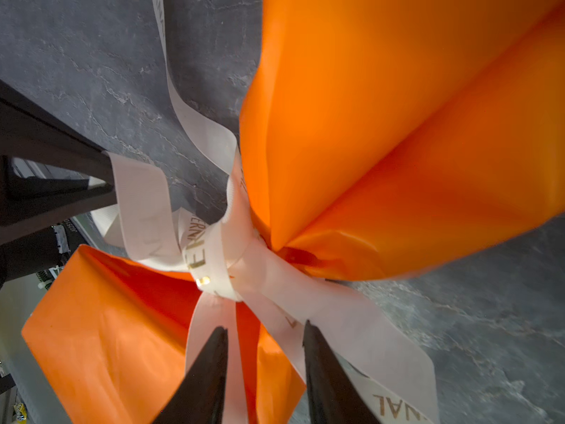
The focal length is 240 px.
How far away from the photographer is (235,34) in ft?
0.527

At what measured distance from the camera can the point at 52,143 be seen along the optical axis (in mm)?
100

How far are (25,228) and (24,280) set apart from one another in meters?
0.439

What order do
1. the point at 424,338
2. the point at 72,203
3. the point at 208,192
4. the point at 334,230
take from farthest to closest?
the point at 208,192, the point at 424,338, the point at 72,203, the point at 334,230

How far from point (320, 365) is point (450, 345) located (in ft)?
0.349

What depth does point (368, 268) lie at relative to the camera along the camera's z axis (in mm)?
90

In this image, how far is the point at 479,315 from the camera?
0.132 m

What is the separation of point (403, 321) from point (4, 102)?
22.5 centimetres

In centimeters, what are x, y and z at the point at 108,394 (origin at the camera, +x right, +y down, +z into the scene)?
(-9.1, 8.9, 12.0)

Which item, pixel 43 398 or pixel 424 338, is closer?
pixel 424 338

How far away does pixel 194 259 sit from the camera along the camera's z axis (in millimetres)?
98

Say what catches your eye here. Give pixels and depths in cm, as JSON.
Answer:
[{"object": "knot", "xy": [213, 264], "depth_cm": 9.5}]

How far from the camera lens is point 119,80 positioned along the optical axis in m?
0.217

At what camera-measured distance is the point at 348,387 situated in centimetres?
6.7

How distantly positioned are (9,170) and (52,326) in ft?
0.282

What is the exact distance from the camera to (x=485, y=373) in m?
0.135

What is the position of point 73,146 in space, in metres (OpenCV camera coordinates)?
(-0.103, -0.030, 0.109)

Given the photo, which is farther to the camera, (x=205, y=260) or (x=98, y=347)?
(x=98, y=347)
